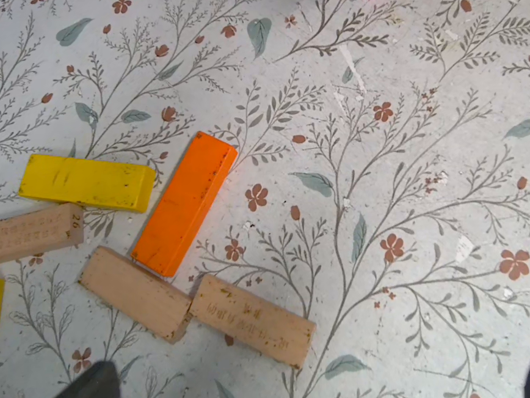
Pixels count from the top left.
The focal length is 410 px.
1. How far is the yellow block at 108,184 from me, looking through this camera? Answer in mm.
approximately 280 mm
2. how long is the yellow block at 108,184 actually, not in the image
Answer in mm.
approximately 93 mm
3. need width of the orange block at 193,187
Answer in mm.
approximately 32 mm
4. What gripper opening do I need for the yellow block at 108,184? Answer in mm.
approximately 29 mm
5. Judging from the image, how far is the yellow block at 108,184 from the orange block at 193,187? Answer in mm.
approximately 60 mm
